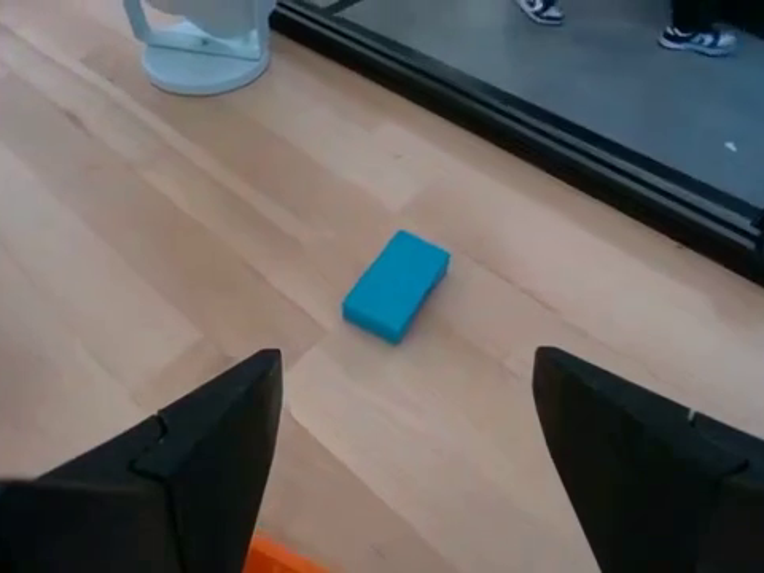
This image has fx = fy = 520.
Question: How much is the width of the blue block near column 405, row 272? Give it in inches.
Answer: I'd say 1.4 inches.

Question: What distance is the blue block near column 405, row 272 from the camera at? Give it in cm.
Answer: That's 28.3 centimetres.

